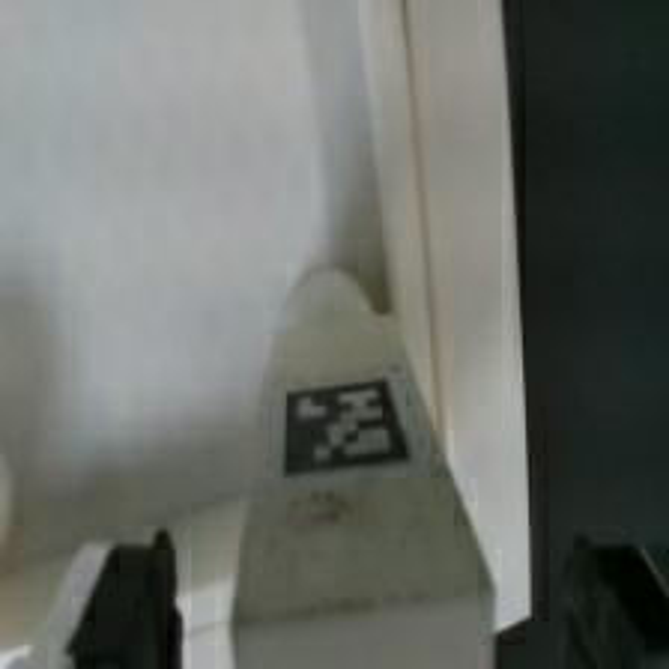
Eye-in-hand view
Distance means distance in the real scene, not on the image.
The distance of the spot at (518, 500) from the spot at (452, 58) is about 2.7 in.
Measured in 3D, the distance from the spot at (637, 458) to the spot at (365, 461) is 4.9 in.
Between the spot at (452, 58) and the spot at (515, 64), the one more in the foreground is the spot at (452, 58).
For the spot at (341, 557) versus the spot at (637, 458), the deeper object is the spot at (637, 458).
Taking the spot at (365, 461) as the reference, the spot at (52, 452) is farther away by 2.6 in.
